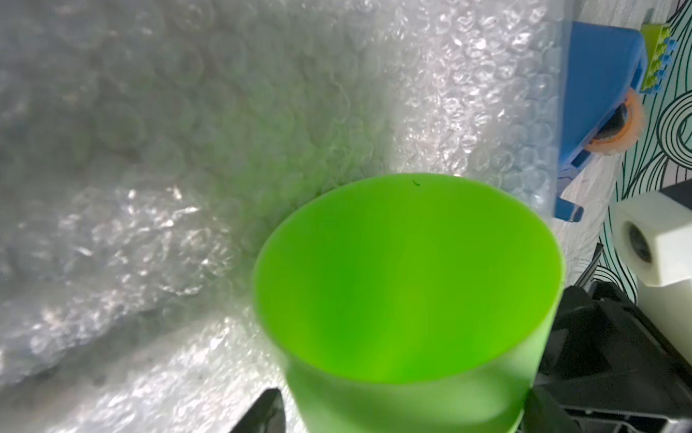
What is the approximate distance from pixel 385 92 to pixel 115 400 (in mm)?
118

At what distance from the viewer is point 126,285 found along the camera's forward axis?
97 mm

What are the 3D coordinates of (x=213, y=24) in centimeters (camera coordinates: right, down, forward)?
(-3.1, -4.3, 8.8)

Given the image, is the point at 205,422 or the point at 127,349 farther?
the point at 205,422

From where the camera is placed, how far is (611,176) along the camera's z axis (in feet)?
1.541

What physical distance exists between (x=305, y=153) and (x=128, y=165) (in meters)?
0.046

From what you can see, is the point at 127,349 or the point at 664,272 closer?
the point at 127,349

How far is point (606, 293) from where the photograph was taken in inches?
7.86

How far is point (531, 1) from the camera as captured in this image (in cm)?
16.0

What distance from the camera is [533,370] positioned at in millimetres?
82

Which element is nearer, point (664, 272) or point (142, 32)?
point (142, 32)

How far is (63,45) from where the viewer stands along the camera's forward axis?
0.075m

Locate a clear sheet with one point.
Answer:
[151,73]

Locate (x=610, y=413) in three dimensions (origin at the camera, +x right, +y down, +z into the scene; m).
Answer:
(0.114, 0.079, 0.136)

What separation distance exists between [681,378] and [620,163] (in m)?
0.477

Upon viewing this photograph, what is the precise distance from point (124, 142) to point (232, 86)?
2.7 centimetres

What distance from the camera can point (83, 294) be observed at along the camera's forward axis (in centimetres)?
9.3

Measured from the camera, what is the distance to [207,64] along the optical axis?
9.0cm
